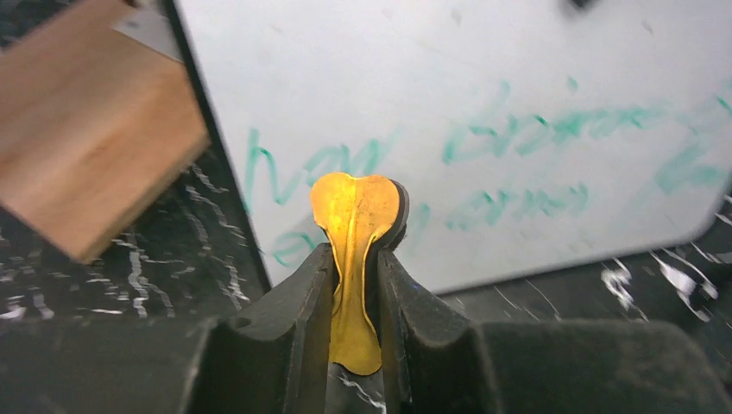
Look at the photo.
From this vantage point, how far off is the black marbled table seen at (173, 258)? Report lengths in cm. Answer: 25.9 centimetres
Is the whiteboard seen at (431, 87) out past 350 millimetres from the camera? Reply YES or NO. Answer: NO
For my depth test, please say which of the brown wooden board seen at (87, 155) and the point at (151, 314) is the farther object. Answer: the brown wooden board seen at (87, 155)
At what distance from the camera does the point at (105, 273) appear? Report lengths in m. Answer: 0.254 metres
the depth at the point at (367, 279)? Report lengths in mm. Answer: 131 millimetres
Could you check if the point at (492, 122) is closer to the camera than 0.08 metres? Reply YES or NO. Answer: NO
